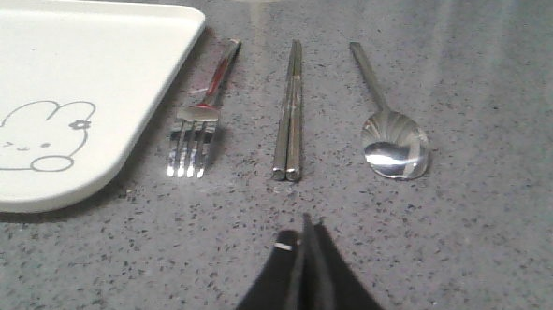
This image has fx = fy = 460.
Input: how far is the tray seen at [90, 66] away from the gripper tips
Output: Looks like 27.5 cm.
Input: Hey, is the spoon seen at [394, 141] within 9 cm of your fingertips right now?
Output: no
